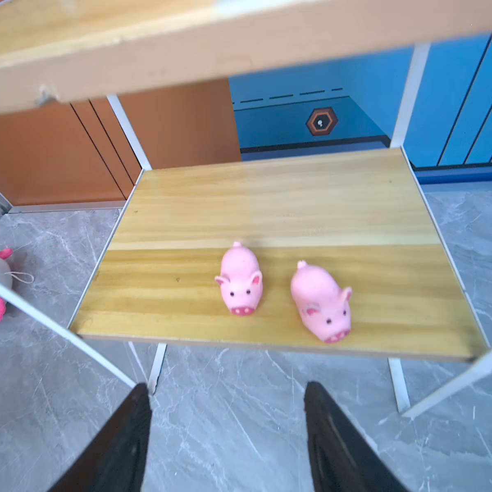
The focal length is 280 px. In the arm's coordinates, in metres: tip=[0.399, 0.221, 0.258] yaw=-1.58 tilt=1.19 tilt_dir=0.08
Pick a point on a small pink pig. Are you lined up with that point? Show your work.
Small pink pig: at (240, 277)
Going straight down, the gripper lands at: (279, 465)
Gap right in the picture ≈ -0.005 m
Gap up in the picture ≈ 0.084 m
Picture right, in the arm's axes = (cos(yaw), sin(yaw)) = (cos(-1.58), sin(-1.58)) = (-0.009, -1.000)
Picture up, in the arm's axes = (-sin(yaw), cos(yaw)) = (1.000, -0.009)
Move = gap right * picture right + gap up * picture up = -0.005 * (-0.009, -1.000) + 0.084 * (1.000, -0.009) = (0.084, 0.004) m
Goal = tip + move = (0.399, 0.221) + (0.084, 0.004) = (0.483, 0.225) m
Length of the move = sqrt(0.084^2 + 0.004^2) = 0.084 m
Lined up (within 0.02 m)? 0.084 >= 0.02, so no
